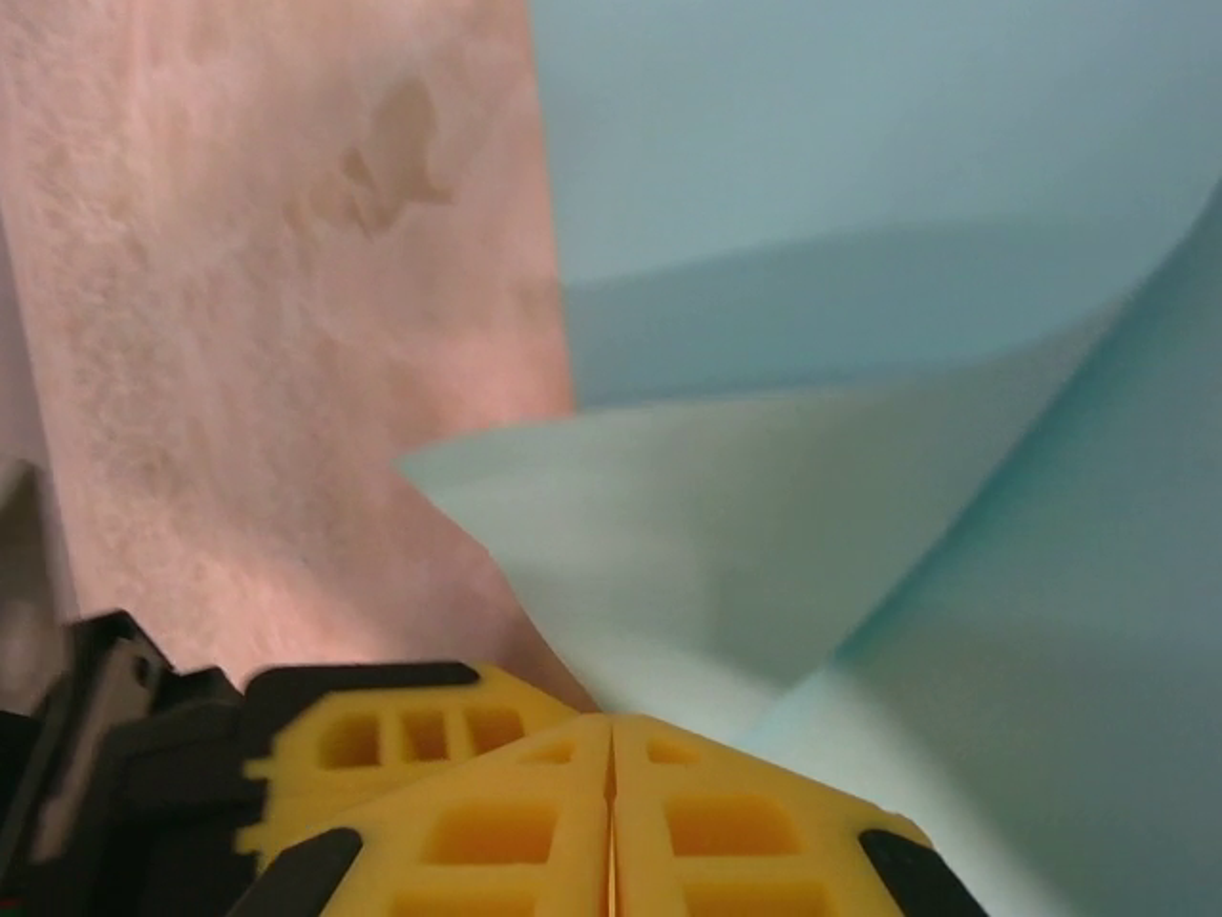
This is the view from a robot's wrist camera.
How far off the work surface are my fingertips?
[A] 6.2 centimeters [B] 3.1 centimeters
[B] 3.1 centimeters

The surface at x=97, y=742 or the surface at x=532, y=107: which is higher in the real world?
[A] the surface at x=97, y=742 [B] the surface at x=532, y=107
[A] the surface at x=97, y=742

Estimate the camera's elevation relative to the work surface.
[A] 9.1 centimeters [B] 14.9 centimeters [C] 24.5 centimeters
[A] 9.1 centimeters

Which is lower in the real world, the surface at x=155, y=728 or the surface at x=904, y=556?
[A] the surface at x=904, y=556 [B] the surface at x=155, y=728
[A] the surface at x=904, y=556

